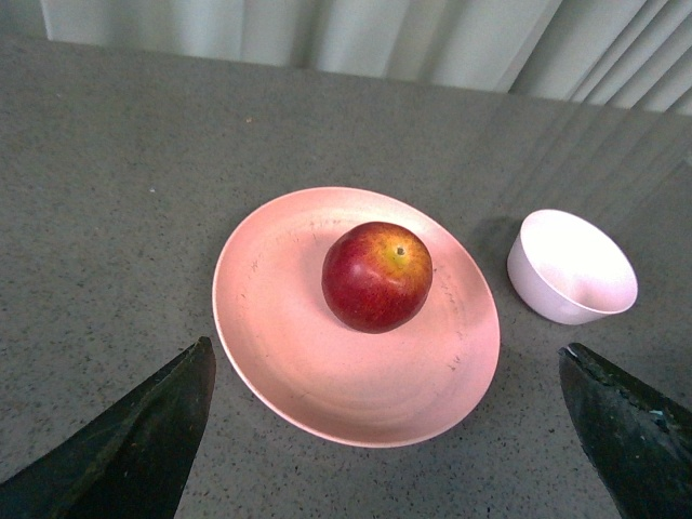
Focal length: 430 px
The bowl near (568, 270) vs the plate near (395, 388): which is smaller in real life?
The bowl
To put the apple near (378, 267) where the bowl near (568, 270) is, should it go right or left in the photo?
Right
where is the plate near (395, 388) relative to the bowl near (568, 270) in camera left/right, up/down, forward/back terms?
19.2 centimeters left, 8.4 centimeters down, 12.7 centimeters back
Is the apple near (378, 267) wider than 13 centimeters in width?
No
In camera depth, does carrying the apple near (378, 267) to the bowl near (568, 270) take it farther from the lens or closer to the lens?
Farther
Looking at the frame, which way is the apple near (378, 267) from the plate near (395, 388), up or down?
Up
